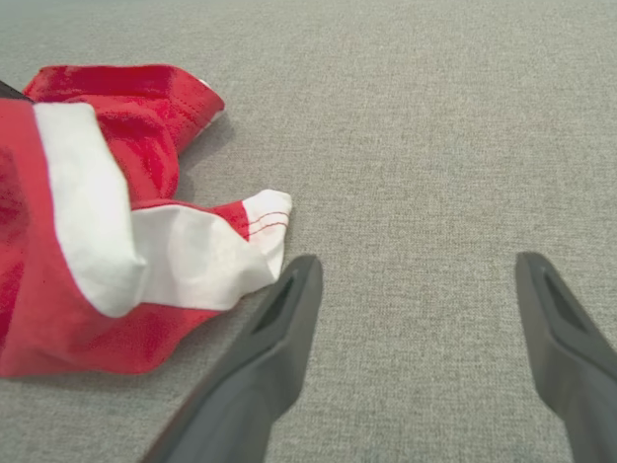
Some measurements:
* **farther object (pixel (x=477, y=176) | pixel (x=445, y=63)):** pixel (x=445, y=63)
* **depth reading for pixel (x=393, y=300):** 7.4 inches
* **d(pixel (x=477, y=176), pixel (x=514, y=26)):** 6.4 inches
* **depth at pixel (x=289, y=161):** 9.9 inches
* **Euclidean pixel (x=289, y=161)–pixel (x=27, y=141):** 4.5 inches
* **pixel (x=87, y=226) camera distance:** 6.1 inches
* **depth to pixel (x=514, y=26):** 12.4 inches
